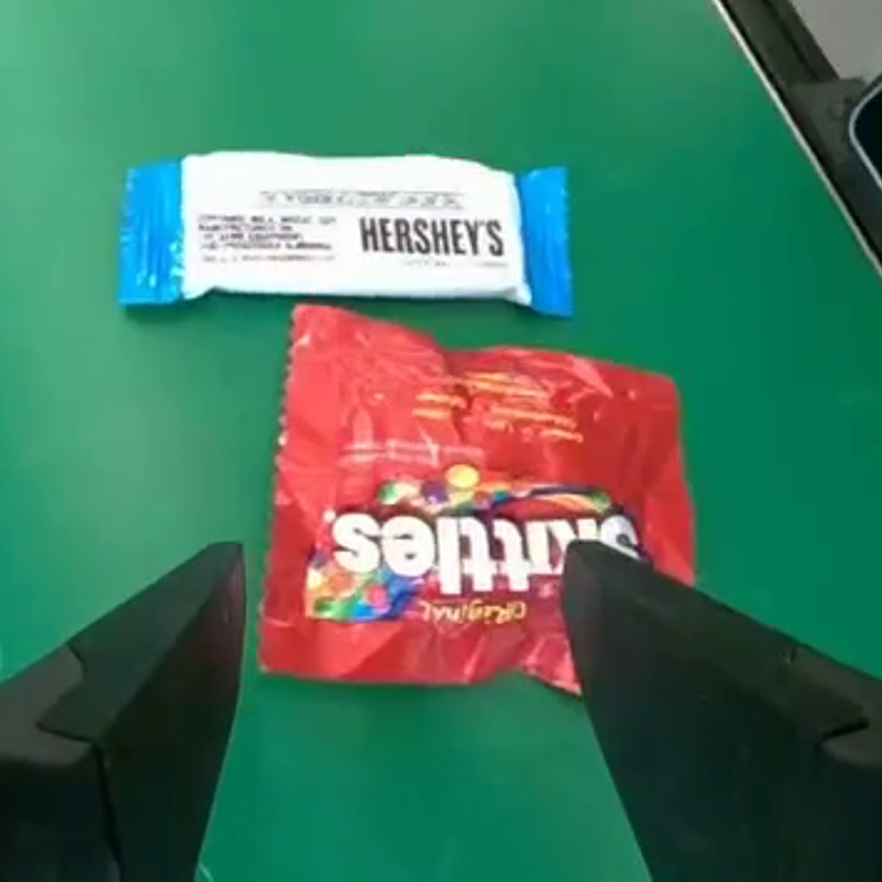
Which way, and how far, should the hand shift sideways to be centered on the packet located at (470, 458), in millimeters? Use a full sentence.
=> Centering the tool tip on the packet located at (470, 458) calls for a sideways translation of 14 mm to the right.
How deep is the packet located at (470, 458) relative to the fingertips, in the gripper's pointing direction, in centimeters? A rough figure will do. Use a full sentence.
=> Projected onto the approach axis, the distance from the fingertips to the packet located at (470, 458) comes to 4 cm.
